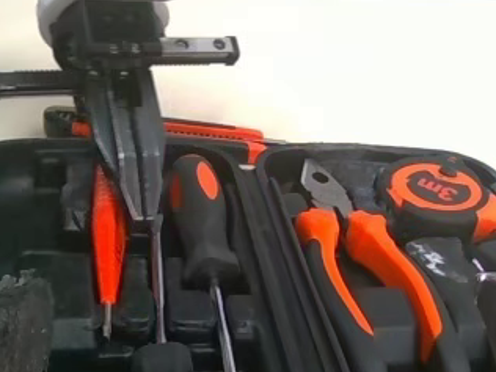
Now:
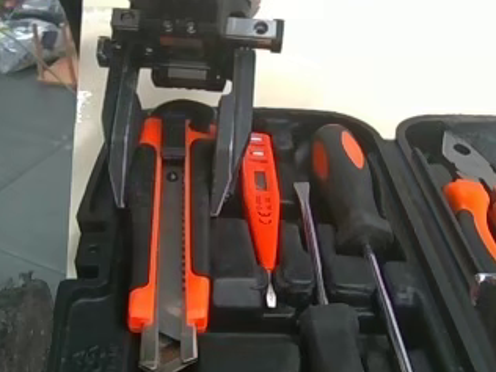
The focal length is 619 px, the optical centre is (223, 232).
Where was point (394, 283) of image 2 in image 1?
[235, 317]
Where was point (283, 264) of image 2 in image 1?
[122, 302]
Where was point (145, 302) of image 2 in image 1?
out of view
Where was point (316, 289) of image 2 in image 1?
[155, 327]
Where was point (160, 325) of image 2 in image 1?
out of view
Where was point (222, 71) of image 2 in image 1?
moved
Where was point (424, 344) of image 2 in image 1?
out of view
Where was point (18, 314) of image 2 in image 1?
on the gripper
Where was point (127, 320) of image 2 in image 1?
out of view
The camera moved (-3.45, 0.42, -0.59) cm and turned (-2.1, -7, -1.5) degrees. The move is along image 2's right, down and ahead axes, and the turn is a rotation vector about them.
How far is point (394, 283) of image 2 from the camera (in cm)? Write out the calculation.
Same point in image 1: (235, 317)
Lens distortion: small
Without the rotation = (235, 317) rotated by (2.1, 7, 1.5) degrees = (309, 296)
Shift in x = 309 − 394 = -85 px
Pixels from centre = 309 − 223 = 86 px
Depth = (focal length × move right − pixels from centre × move ahead) / shift = (619 × (-3.45) − 86 × (-0.59)) / (-85) = (-2135.55 − (-50.74)) / (-85) = -2084.81 / (-85) = 24.5 cm
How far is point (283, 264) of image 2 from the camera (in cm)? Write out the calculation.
Same point in image 1: (122, 302)
Lens distortion: small
Without the rotation = (122, 302) rotated by (2.1, 7, 1.5) degrees = (197, 277)
Shift in x = 197 − 283 = -86 px
Pixels from centre = 197 − 223 = -26 px
Depth = (focal length × move right − pixels from centre × move ahead) / shift = (619 × (-3.45) − (-26) × (-0.59)) / (-86) = (-2135.55 − 15.34) / (-86) = -2150.89 / (-86) = 25.0 cm
